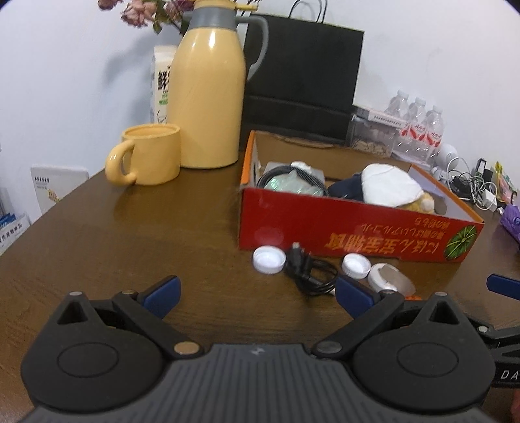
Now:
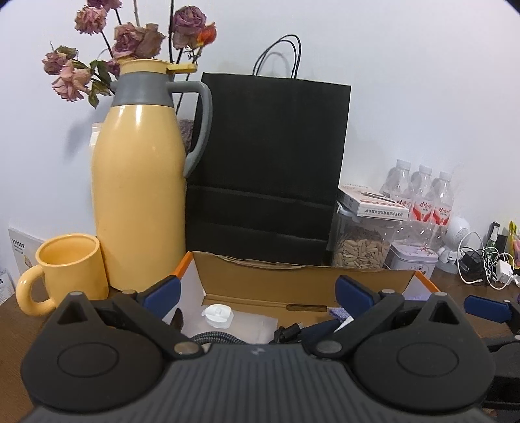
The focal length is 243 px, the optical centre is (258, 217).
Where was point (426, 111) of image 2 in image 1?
[422, 58]
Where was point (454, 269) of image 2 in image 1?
[445, 186]
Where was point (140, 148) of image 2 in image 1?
[218, 58]
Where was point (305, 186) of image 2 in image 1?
[329, 98]
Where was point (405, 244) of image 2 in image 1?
[403, 154]
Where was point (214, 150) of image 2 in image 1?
[259, 69]
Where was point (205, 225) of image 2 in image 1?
[249, 126]
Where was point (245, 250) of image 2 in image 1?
hidden
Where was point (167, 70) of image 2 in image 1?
[235, 7]
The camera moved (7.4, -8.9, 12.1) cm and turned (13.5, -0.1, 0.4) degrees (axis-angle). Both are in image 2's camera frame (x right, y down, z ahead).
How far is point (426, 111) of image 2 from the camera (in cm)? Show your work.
Same point in image 1: (422, 58)
Lens distortion: too large to triangulate
Depth ≈ 41.5 cm
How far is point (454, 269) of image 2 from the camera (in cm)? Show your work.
Same point in image 1: (445, 186)
Lens distortion: too large to triangulate
Depth ≈ 44.1 cm
